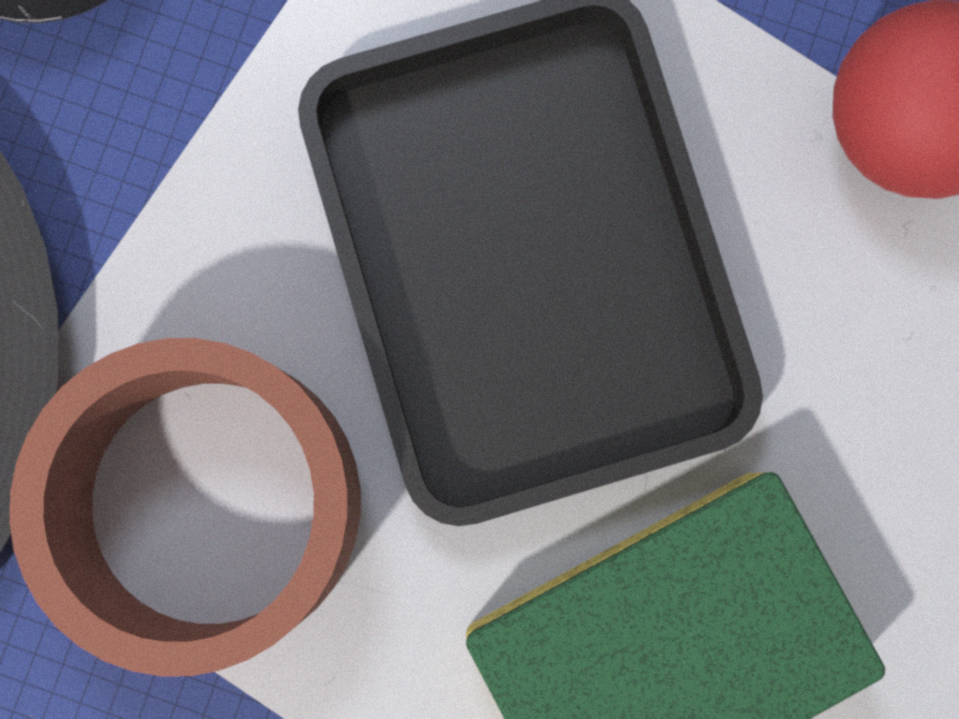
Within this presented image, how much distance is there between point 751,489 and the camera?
385 millimetres

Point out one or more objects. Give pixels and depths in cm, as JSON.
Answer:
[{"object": "tray", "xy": [528, 257], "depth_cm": 41.9}]

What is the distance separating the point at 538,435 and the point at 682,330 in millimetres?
57

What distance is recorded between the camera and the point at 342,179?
1.380 feet

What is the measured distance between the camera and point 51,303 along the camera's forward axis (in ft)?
1.321

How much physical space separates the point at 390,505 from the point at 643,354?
9.4cm

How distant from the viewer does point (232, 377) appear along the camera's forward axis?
0.369m

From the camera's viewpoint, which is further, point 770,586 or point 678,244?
point 678,244

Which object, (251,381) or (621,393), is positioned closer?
(251,381)

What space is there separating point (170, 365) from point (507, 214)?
4.70 inches

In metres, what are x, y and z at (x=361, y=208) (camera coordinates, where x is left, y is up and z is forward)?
(0.038, 0.049, 0.420)

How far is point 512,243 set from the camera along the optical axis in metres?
0.419

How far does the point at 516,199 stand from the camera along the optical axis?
16.56 inches

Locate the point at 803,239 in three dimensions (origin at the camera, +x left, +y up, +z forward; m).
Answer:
(-0.105, 0.039, 0.423)

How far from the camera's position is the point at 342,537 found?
0.365 meters

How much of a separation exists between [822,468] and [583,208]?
11.3 centimetres

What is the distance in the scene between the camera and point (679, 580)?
1.254 feet
